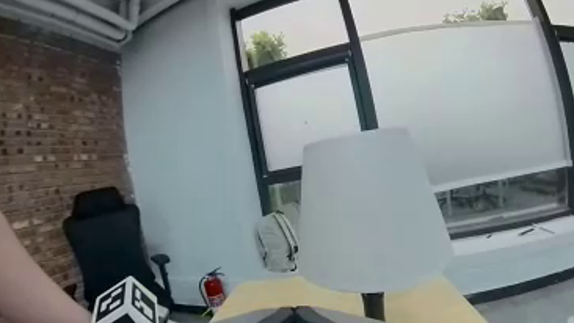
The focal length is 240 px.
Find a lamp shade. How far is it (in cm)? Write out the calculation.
Pixel: (374, 232)
Opposite edges: (357, 134), (380, 290)
Span in the image = sqrt((380 - 357)^2 + (290 - 134)^2) = 158 px
Actual span: about 16.9 cm
Distance = focal length * actual span / span in the image = 240 * 16.9 / 158 = 25.7 cm
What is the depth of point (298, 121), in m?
1.781
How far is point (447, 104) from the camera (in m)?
1.512
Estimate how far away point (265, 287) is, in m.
0.699
